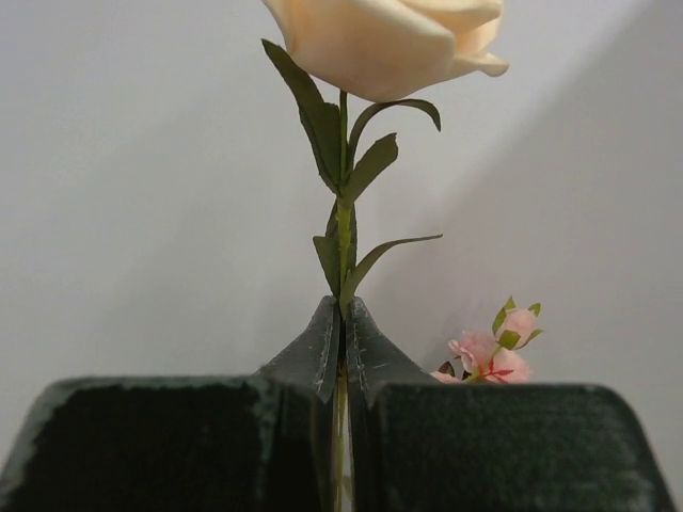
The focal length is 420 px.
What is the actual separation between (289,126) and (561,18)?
208mm

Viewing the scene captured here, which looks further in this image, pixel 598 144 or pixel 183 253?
pixel 183 253

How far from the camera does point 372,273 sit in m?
0.363

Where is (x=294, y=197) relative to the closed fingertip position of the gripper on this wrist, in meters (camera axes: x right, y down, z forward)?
(-0.041, -0.066, 0.191)

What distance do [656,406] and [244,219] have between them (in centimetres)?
43.9

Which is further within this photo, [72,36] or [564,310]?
[564,310]

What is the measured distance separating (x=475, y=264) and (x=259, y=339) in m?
0.209

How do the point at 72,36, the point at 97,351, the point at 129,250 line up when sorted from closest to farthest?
the point at 72,36
the point at 129,250
the point at 97,351

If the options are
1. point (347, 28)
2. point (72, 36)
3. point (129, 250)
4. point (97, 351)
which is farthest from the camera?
point (97, 351)

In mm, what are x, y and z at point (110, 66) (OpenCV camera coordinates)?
(-175, -143, 307)

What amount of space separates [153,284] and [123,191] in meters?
0.086

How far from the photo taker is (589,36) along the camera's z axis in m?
0.292

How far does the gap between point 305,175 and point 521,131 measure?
0.170 m

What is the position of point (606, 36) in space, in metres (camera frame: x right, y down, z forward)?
(0.184, -0.157, 0.292)

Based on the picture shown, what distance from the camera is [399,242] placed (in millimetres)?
349

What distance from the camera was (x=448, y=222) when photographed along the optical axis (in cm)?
34.5

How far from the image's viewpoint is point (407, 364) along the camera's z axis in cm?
8.6

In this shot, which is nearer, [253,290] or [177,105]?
[177,105]

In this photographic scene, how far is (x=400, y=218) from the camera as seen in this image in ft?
1.130

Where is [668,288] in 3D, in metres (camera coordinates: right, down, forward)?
(0.283, 0.026, 0.362)

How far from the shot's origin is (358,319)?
0.116 metres

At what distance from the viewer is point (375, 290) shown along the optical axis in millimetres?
370

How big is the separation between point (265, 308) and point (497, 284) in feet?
0.685

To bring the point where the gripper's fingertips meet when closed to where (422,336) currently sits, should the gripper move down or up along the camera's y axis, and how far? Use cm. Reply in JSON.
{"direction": "down", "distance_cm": 5.5}

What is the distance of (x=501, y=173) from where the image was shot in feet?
1.079

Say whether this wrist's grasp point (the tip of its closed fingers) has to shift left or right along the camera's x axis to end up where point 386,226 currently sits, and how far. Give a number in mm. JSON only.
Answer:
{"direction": "right", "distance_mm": 35}

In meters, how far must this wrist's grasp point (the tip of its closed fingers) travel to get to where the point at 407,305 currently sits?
0.233
